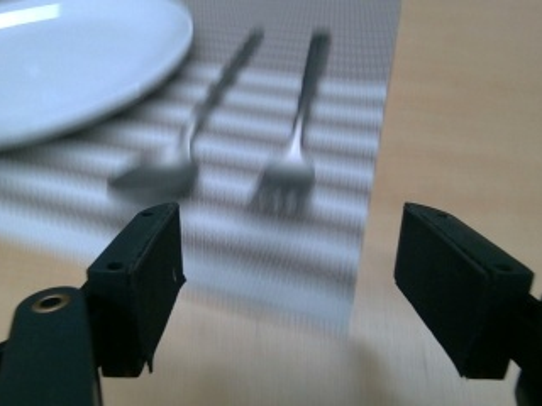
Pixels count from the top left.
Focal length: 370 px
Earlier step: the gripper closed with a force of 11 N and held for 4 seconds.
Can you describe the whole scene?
A gripper with two dark jaws is held over a light wooden table. Beyond the jaws, a table setting with a plate, a spoon and a fork rests on a striped placemat. The background is blurry.
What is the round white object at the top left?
A plate
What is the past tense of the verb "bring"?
Brought
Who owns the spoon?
I can't tell from the photo.
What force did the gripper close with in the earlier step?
11 N
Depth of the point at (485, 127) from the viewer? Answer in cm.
19.1
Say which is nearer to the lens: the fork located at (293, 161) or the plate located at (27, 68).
fork
